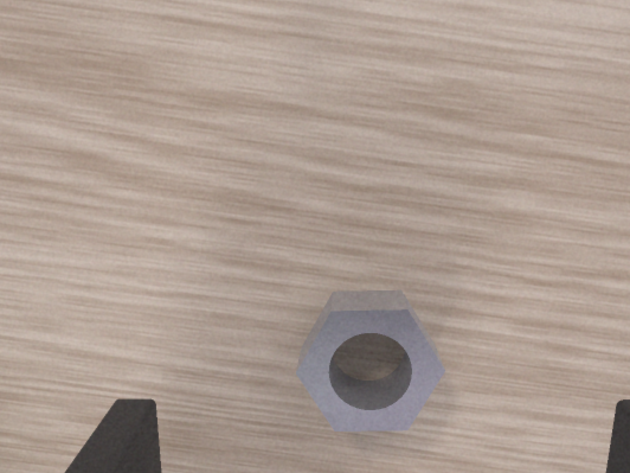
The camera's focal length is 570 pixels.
The range from the camera to the nut at column 375, row 396 is 6 in.
Point column 160, row 372 is at a depth of 6 in.
The image puts point column 283, row 179 at a depth of 6 in.
